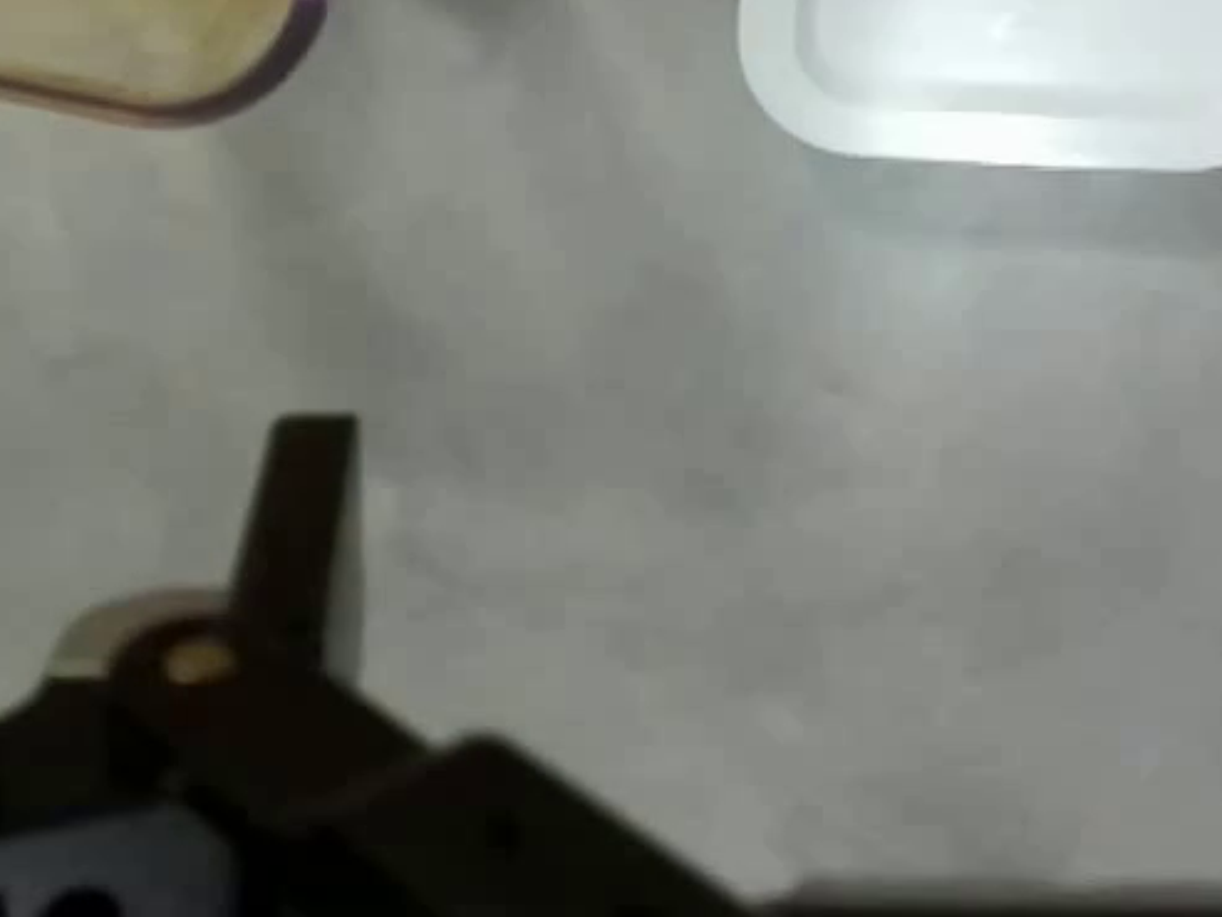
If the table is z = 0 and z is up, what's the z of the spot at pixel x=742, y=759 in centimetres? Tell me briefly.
Its height is 0.0 cm.
